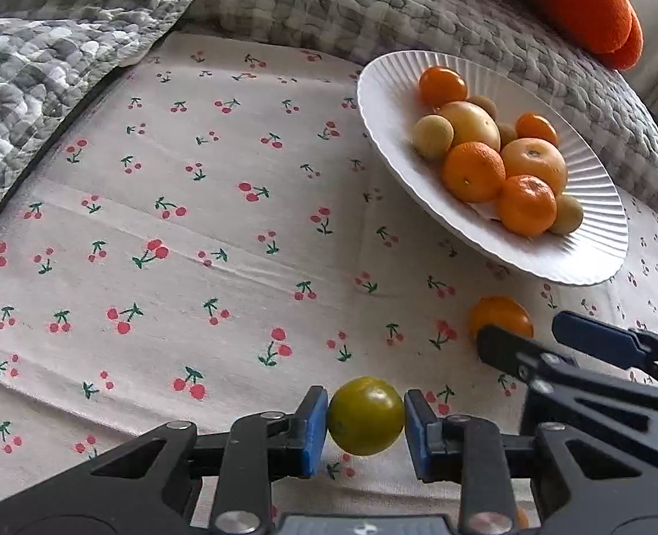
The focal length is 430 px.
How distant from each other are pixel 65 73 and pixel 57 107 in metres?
0.024

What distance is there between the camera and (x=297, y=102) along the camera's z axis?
279 millimetres

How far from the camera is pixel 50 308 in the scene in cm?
16.5

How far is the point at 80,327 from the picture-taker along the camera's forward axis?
166 millimetres

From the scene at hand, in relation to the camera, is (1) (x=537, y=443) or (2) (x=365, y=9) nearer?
(1) (x=537, y=443)

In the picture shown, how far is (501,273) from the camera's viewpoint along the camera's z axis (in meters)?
0.249

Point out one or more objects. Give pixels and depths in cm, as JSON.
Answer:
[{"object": "cherry-print cloth", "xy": [177, 228], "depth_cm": 20.6}, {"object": "green fruit", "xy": [366, 415], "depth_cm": 13.5}]

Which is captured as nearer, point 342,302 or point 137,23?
point 342,302

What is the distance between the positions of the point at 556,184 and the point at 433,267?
107mm

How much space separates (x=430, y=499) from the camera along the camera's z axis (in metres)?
0.164

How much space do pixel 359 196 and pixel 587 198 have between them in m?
0.176

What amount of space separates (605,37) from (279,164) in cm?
41.2

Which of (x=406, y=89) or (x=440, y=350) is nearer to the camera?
(x=440, y=350)

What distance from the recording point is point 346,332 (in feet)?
0.656

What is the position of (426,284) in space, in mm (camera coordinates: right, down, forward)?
(53, 9, 228)

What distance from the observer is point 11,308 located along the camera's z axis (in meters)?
0.159

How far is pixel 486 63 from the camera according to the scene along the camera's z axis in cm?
32.2

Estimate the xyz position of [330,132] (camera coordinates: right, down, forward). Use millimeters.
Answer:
(0, -90, 275)
